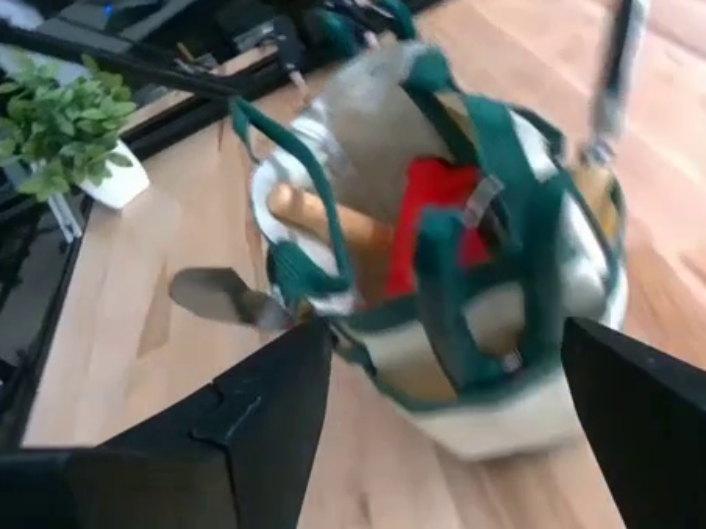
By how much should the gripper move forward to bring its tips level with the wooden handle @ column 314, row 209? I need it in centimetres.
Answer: ~13.8 centimeters
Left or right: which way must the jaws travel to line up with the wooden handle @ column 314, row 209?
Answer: Left
